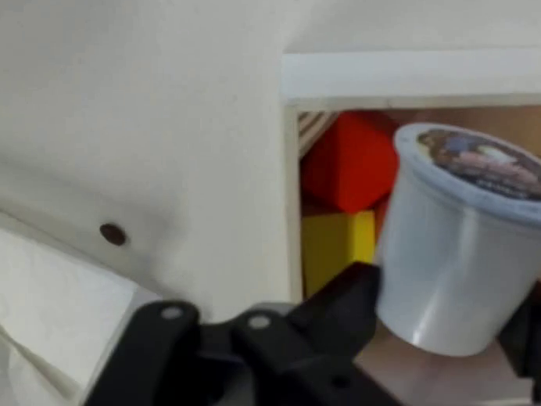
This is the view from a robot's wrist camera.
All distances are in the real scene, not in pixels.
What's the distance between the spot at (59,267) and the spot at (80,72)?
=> Taking depth into account, the spot at (59,267) and the spot at (80,72) are 79 millimetres apart.
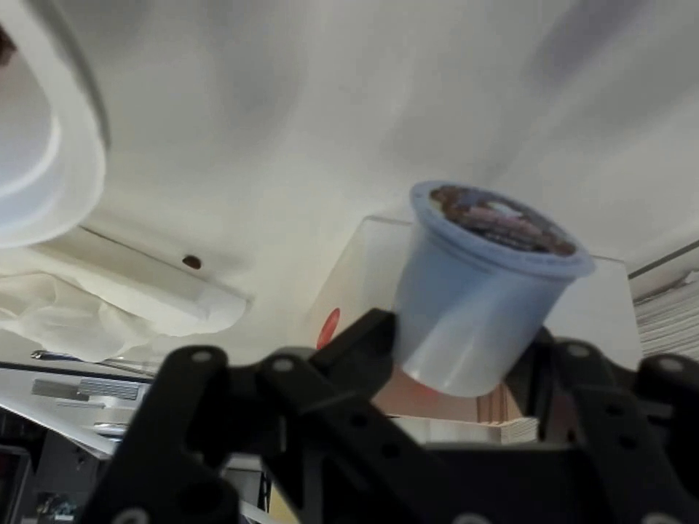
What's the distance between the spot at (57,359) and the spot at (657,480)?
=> Taking depth into account, the spot at (57,359) and the spot at (657,480) are 541 millimetres apart.
